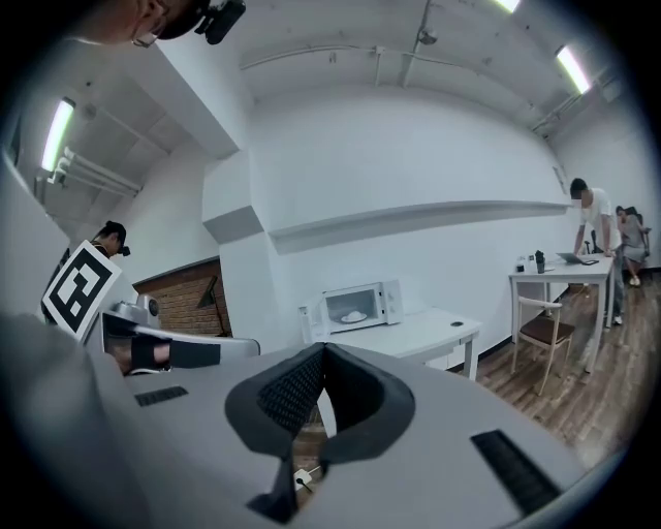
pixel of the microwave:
column 360, row 303
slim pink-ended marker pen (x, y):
Not found
